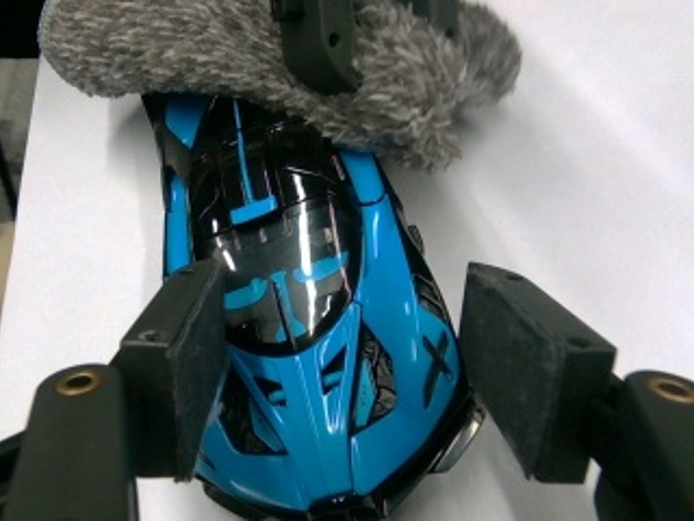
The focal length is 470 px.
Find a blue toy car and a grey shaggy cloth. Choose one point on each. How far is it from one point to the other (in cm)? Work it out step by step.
Blue toy car: at (350, 415), depth ≈ 8.2 cm
Grey shaggy cloth: at (122, 46), depth ≈ 14.0 cm
Gap in the image plane ≈ 10.9 cm
Depth gap = 14.0 - 8.2 = 5.8 cm
Distance = √(gap in the image plane² + depth gap²) = √(10.9² + 5.8²) = 12.3 cm
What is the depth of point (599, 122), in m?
0.18
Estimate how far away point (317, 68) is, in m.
0.11
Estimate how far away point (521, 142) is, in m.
0.18
